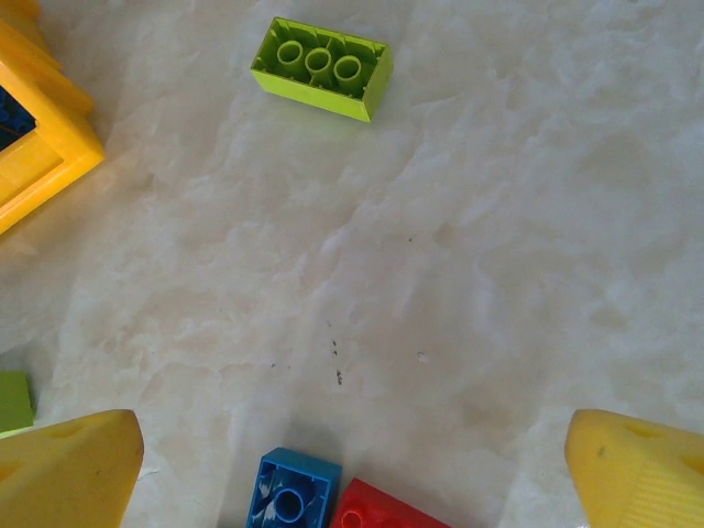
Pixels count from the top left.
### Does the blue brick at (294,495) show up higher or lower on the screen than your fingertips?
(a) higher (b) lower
b

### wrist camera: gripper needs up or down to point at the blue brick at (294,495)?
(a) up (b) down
b

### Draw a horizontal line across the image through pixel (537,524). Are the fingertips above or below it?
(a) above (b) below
a

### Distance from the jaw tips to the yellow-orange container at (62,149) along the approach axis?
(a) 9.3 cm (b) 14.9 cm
b

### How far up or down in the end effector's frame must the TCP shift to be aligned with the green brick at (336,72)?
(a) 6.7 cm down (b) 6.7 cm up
b

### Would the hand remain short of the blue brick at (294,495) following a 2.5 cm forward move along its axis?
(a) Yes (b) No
a

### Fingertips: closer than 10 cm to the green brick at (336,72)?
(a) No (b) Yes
a

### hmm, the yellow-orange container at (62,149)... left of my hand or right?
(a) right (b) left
b

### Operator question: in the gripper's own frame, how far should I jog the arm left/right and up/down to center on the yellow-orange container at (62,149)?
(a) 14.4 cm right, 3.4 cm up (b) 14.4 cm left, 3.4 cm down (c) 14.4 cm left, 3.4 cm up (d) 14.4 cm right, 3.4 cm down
c

